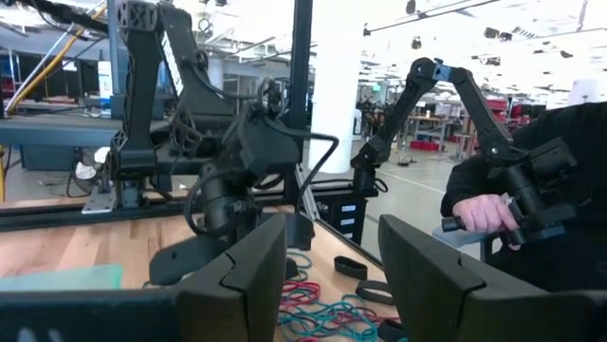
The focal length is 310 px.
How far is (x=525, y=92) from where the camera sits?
442.2 cm

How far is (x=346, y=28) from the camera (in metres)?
3.321

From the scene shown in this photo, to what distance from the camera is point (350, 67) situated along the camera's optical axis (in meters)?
3.434

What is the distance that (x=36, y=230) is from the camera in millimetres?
537

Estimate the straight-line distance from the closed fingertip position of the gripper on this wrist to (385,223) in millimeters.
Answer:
19

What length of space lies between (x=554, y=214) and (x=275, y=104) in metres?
0.404

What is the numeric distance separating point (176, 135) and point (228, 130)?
0.228 feet

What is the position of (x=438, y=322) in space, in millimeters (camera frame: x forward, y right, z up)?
(67, 29, -33)

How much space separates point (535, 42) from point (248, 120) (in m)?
5.424

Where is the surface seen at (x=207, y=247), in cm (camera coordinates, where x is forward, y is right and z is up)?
(24.0, -7.8, -5.8)

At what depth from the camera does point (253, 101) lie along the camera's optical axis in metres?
0.307

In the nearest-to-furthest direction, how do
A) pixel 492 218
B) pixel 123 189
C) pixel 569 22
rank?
pixel 492 218 → pixel 123 189 → pixel 569 22

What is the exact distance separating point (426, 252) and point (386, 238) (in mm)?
22

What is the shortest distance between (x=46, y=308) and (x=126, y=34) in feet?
1.693

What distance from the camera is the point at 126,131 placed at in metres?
0.551

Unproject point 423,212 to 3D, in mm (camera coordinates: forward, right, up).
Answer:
(3145, 1203, -393)

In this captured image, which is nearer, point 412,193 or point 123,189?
point 123,189

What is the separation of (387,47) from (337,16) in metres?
1.575

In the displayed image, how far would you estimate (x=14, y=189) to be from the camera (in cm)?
286.1

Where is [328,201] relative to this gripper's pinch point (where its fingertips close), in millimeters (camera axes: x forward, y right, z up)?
(716, 50, -56)

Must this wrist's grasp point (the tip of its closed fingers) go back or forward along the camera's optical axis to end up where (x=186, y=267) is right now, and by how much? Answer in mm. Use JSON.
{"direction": "forward", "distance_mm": 127}

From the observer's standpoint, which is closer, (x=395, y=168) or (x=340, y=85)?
(x=340, y=85)

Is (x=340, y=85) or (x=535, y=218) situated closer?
(x=535, y=218)

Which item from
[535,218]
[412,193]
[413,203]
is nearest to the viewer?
[535,218]

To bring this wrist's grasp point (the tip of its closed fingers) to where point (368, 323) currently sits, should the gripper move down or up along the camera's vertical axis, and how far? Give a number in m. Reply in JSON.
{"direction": "down", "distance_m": 0.159}

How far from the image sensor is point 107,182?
0.631m

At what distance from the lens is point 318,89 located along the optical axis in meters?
3.452
